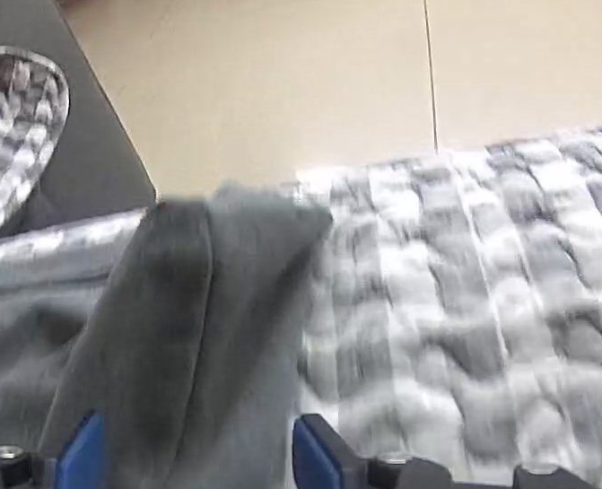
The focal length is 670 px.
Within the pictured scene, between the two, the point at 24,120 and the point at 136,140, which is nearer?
the point at 24,120

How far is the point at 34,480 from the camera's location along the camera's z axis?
9.5 cm

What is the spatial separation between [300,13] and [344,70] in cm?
26.1

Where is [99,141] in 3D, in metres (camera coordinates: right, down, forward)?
(-0.226, -0.119, 0.725)

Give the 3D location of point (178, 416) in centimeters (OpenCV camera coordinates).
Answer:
(-3.3, 4.8, 17.9)

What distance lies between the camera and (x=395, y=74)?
1023 millimetres

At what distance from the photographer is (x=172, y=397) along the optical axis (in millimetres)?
179

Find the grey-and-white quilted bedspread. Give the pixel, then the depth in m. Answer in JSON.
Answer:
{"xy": [595, 316], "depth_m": 0.189}

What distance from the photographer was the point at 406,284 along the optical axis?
21.6 centimetres

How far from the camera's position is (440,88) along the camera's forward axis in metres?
0.968

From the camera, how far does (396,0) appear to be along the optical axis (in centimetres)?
119.1

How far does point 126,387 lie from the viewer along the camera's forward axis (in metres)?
0.178

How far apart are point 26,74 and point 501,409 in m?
0.508

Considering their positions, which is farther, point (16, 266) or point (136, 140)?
point (136, 140)

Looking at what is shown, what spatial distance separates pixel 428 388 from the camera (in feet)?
0.617

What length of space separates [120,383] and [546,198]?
6.29 inches

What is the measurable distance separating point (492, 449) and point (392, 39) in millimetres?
1015
